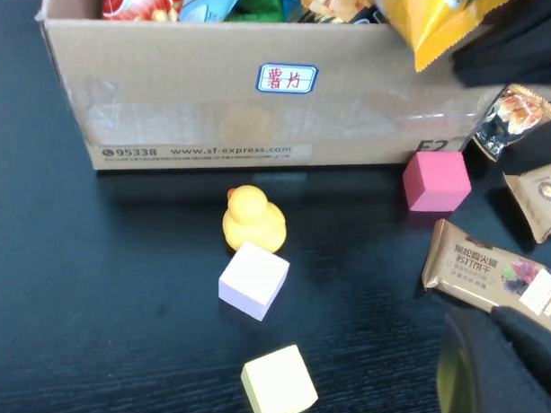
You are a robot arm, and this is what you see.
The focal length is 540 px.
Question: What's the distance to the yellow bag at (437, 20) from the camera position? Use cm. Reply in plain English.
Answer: The depth of the yellow bag at (437, 20) is 29.4 centimetres.

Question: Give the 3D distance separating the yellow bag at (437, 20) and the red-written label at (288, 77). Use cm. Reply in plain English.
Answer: distance from the yellow bag at (437, 20) to the red-written label at (288, 77) is roughly 10.6 centimetres

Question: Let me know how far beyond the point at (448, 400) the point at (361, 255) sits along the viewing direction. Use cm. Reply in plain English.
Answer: In this image, the point at (361, 255) is behind the point at (448, 400) by roughly 32.7 centimetres.

